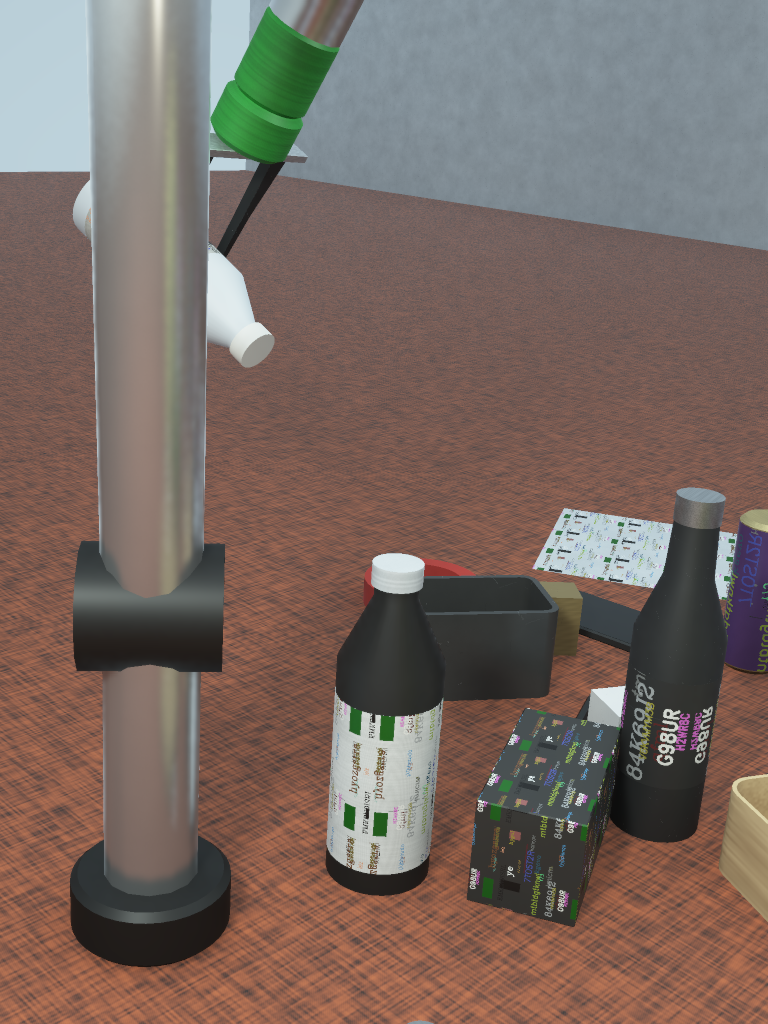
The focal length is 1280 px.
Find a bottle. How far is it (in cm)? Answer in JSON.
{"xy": [386, 738], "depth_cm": 73.6}
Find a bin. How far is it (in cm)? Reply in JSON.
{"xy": [492, 638], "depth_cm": 100.5}
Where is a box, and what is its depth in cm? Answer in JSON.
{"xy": [544, 816], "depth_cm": 73.8}
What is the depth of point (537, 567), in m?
1.307
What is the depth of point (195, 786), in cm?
70.0
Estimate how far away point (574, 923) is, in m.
0.752
